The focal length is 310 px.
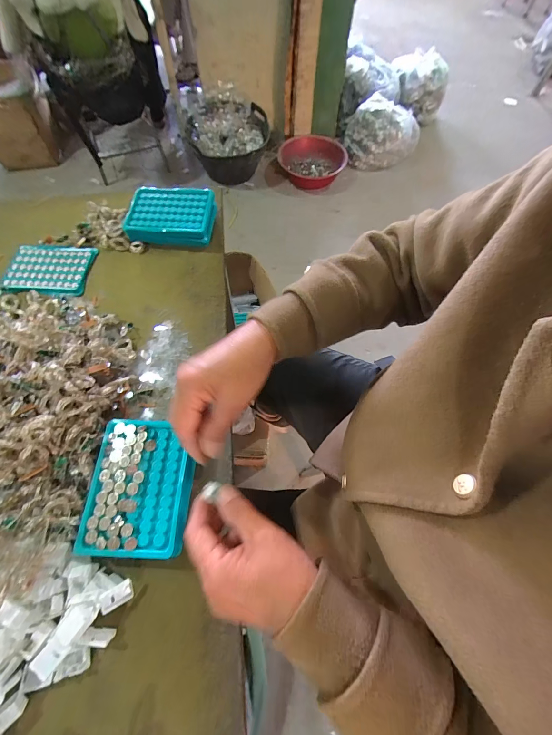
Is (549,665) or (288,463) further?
(288,463)

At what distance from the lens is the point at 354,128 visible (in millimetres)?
1600

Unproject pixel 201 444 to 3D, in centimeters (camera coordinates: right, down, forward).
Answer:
(-6.8, 6.9, 27.8)

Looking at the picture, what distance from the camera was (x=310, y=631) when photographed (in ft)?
0.662

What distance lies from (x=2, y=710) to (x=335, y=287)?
452mm

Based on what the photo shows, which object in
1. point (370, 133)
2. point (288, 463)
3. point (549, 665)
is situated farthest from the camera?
point (370, 133)

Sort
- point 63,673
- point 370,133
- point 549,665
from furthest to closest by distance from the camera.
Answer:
point 370,133 → point 63,673 → point 549,665

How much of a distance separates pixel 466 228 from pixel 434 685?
316 mm

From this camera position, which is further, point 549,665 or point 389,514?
point 389,514

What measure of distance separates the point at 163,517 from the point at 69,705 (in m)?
0.163

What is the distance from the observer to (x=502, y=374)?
19.2 cm

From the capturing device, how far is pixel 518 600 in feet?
0.530

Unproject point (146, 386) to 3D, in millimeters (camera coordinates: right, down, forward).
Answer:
(-161, 24, 383)

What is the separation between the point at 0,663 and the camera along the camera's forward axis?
25.3 centimetres

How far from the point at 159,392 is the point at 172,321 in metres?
0.109

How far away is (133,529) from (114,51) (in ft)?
5.346

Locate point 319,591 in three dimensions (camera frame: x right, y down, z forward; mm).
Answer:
(30, 156, 215)

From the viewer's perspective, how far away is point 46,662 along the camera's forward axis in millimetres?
261

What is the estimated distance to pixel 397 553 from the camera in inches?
8.10

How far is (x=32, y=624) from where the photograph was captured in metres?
0.276

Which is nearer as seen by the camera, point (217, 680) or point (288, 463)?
point (217, 680)

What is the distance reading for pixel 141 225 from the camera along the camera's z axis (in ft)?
1.577

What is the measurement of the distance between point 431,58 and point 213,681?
259.1cm
